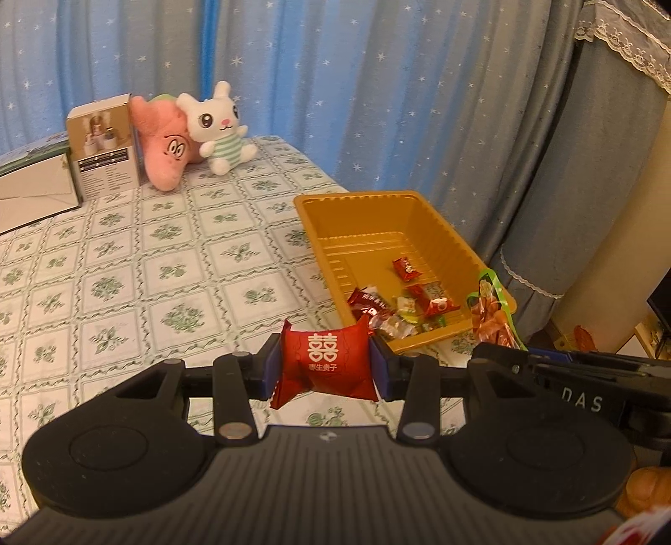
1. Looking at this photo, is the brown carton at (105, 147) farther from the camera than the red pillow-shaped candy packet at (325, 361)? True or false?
true
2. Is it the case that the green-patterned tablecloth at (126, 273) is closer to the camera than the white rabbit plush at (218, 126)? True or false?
true
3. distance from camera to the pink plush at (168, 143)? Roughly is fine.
53 cm
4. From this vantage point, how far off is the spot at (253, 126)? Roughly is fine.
77 cm
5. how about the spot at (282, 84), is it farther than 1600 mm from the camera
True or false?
false
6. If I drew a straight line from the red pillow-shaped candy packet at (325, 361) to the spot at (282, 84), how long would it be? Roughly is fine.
83 cm
